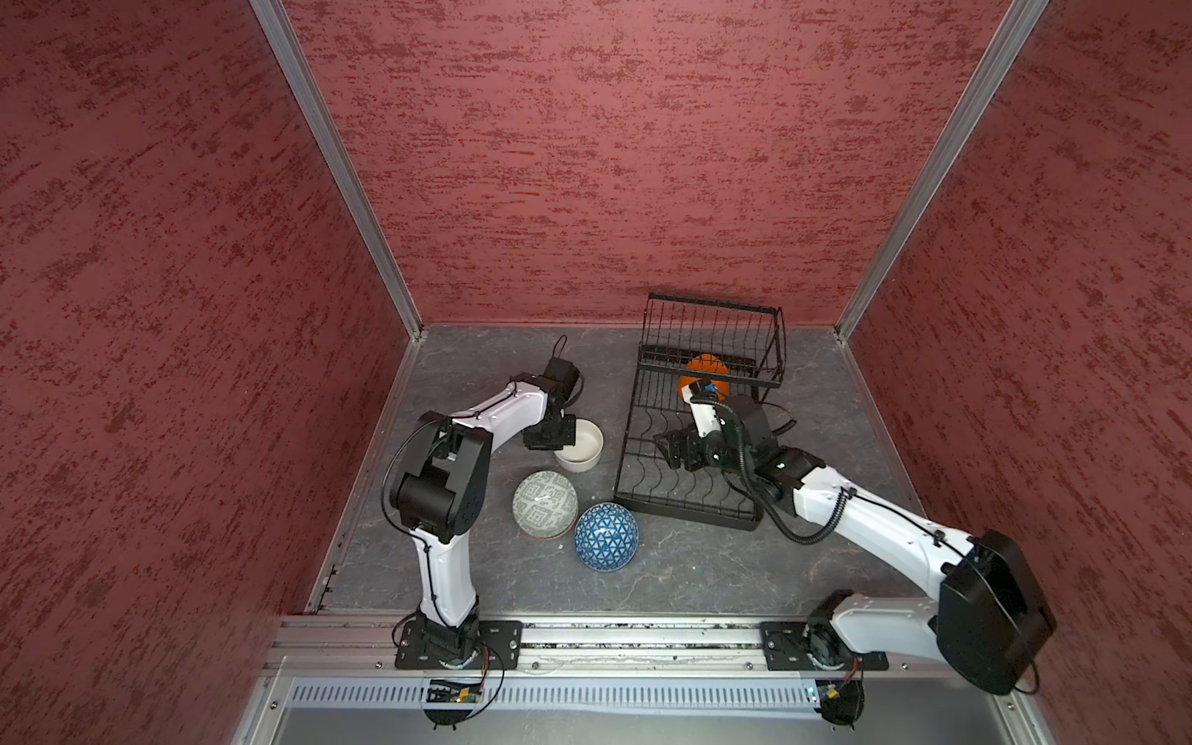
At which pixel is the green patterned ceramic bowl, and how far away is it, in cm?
(546, 504), 87.0 cm
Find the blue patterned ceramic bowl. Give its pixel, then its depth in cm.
(606, 536), 84.5 cm
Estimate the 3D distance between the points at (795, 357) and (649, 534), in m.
0.62
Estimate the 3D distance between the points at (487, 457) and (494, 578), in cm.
40.2
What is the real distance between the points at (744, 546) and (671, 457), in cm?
27.6
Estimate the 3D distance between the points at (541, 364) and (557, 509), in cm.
41.6
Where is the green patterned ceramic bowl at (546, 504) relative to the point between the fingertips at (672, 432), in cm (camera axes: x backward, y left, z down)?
-2.9, 23.9, 14.4
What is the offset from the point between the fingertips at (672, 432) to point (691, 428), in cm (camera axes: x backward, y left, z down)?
8.0, -2.2, -1.7
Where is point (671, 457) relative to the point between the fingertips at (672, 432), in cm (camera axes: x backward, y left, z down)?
9.2, 1.4, 2.9
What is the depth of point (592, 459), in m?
0.93
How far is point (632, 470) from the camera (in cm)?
96.8
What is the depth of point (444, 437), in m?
0.56
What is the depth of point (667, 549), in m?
0.86
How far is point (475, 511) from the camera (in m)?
0.55
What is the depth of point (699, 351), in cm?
114.2
